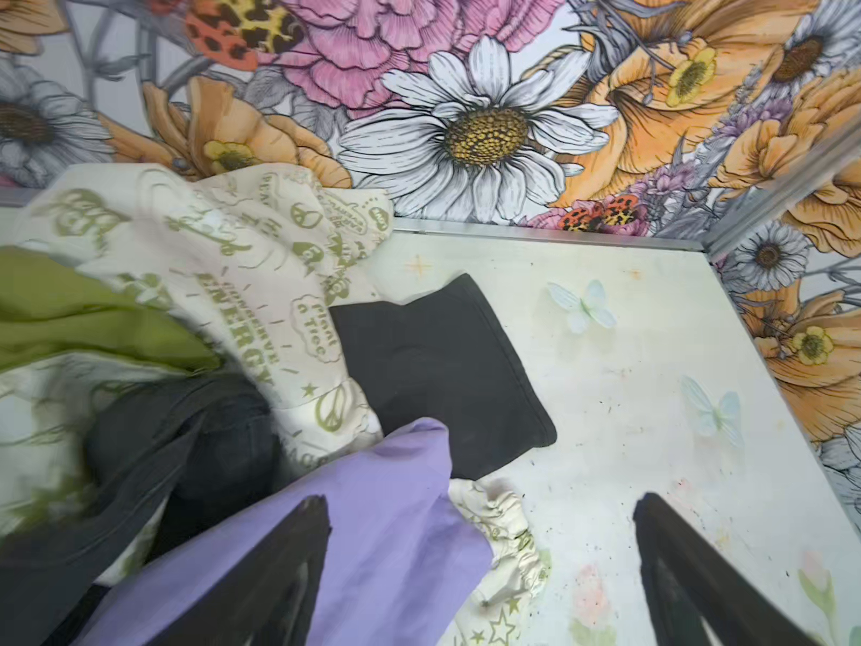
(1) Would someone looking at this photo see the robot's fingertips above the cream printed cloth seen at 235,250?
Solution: no
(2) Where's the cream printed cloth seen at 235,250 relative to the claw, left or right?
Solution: left
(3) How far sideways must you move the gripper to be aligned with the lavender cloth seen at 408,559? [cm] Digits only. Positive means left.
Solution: +5.4
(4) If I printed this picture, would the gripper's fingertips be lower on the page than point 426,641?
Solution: no
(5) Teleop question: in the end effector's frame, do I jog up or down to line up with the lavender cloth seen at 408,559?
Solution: down
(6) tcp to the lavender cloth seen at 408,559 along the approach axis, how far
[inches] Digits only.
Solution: 4.0
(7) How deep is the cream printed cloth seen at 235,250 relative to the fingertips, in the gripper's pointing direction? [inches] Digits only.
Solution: 6.8
